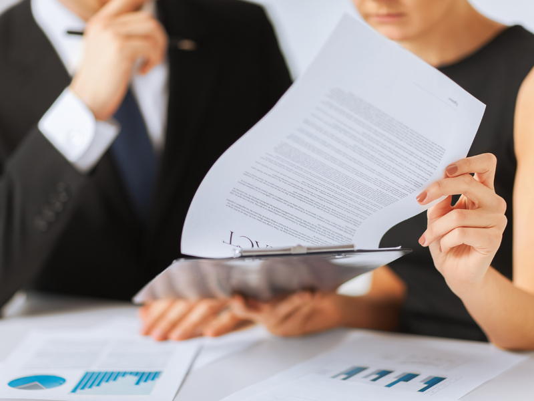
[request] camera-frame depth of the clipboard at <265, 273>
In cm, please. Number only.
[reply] 66.2
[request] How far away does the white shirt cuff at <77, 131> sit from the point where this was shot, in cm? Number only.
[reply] 87.8
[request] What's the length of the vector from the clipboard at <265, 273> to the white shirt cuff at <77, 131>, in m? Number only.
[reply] 0.356
